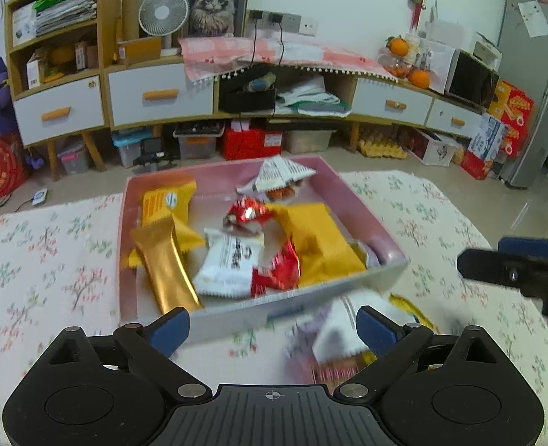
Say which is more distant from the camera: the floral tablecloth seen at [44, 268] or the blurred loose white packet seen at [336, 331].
floral tablecloth
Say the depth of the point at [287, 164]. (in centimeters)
31.2
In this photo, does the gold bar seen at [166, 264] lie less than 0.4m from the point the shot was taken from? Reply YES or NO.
YES.
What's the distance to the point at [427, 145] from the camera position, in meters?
1.256
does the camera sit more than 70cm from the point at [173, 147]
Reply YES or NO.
YES.
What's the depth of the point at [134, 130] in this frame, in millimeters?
905
